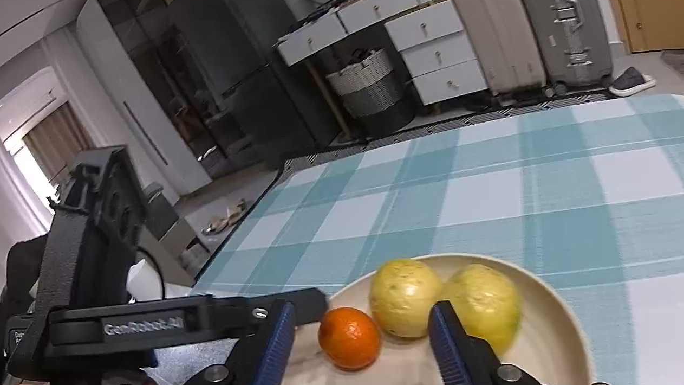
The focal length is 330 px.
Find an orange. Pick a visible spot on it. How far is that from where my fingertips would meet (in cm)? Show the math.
Where the fingertips would meet: pixel (364, 320), depth ~ 12.9 cm
Orange: pixel (350, 339), depth ~ 19.2 cm
Forward = object depth - fingertip depth = 19.2 - 12.9 = 6.3 cm
Right of the fingertips ~ -0.8 cm
Down from the fingertips ~ 3.0 cm
Distance = sqrt(forward**2 + right**2 + down**2) = sqrt(6.3**2 + (-0.8)**2 + 3.0**2) = 7.0 cm
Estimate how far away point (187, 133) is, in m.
2.466
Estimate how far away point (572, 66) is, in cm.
111.4
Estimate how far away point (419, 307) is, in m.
0.184
